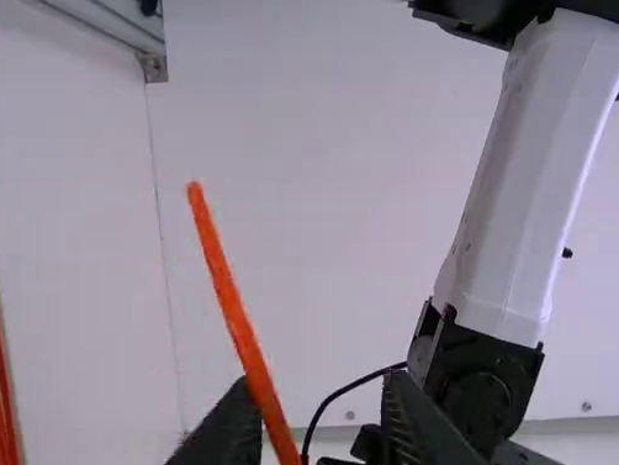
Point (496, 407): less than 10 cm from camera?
No

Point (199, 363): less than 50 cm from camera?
No

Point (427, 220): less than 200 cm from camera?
Yes

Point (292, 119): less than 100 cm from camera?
Yes

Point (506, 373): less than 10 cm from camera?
No

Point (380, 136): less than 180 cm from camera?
Yes

